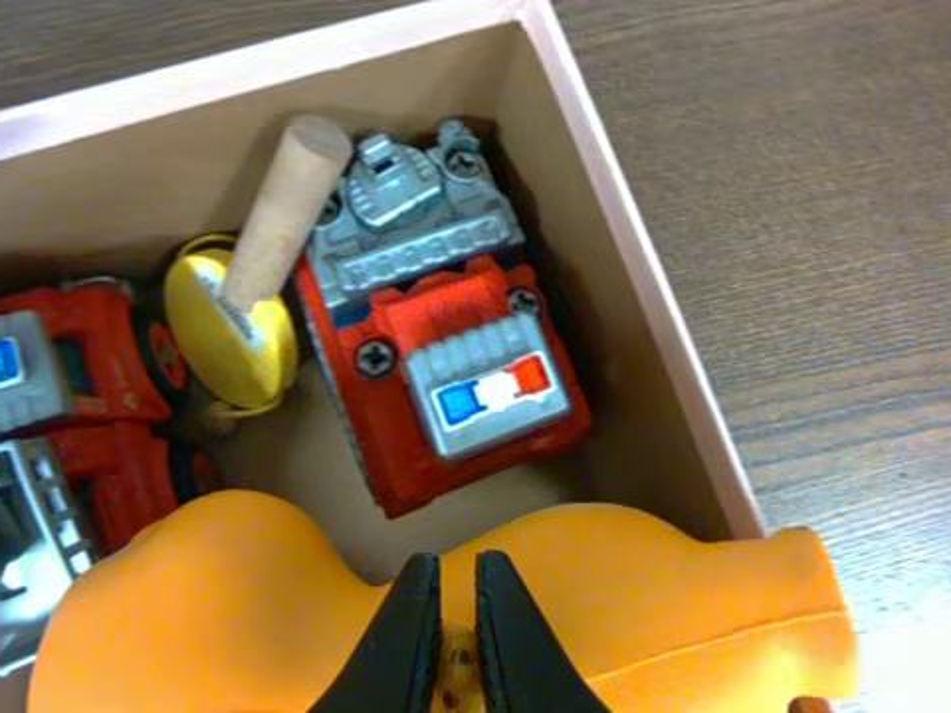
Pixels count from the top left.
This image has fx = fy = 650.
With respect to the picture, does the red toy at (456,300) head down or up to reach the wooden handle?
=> up
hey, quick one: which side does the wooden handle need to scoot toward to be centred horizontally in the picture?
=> right
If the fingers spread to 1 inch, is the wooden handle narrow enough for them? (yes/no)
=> yes
